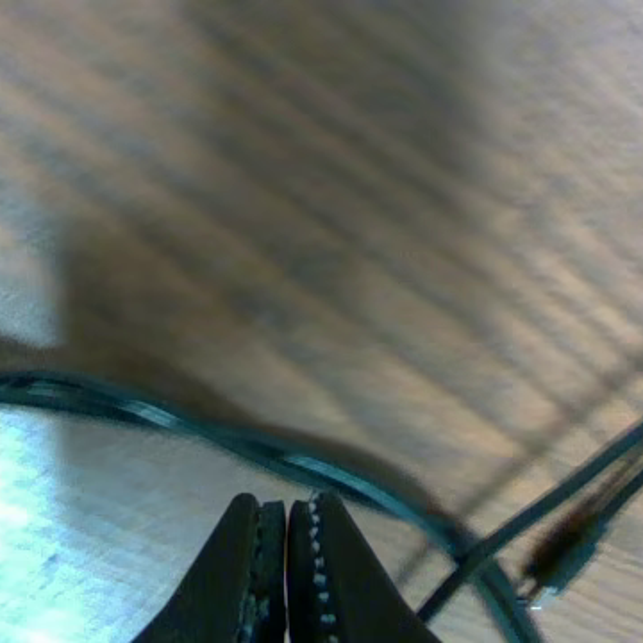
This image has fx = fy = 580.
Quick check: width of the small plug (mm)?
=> 14 millimetres or so.
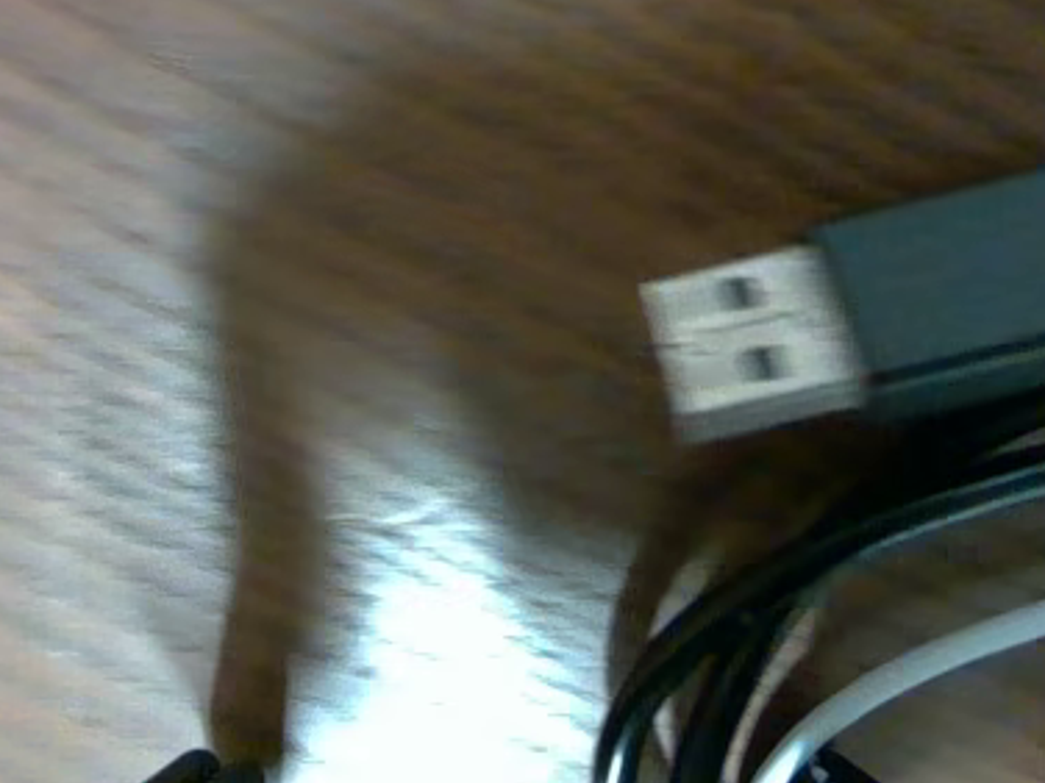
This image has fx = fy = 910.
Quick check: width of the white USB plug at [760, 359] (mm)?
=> 13 millimetres or so.
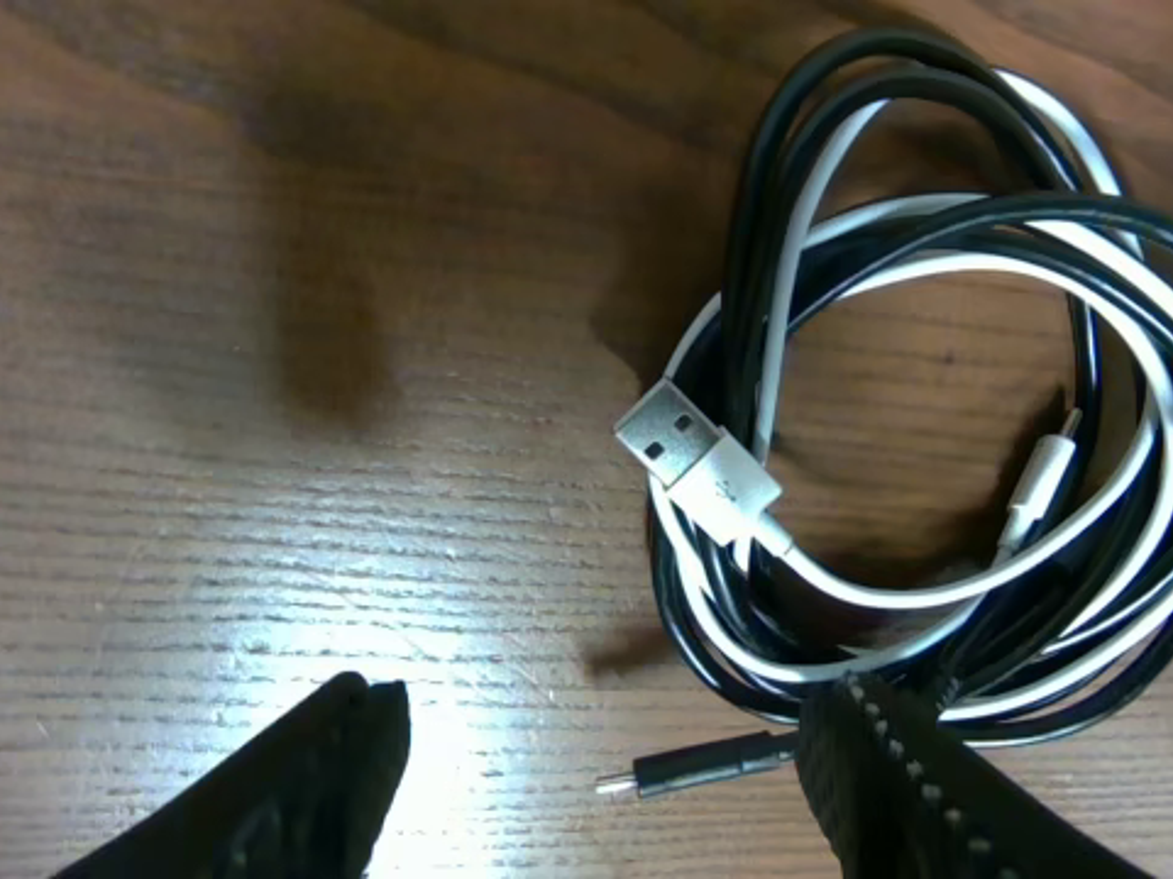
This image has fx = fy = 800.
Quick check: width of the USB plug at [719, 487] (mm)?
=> 13 millimetres or so.
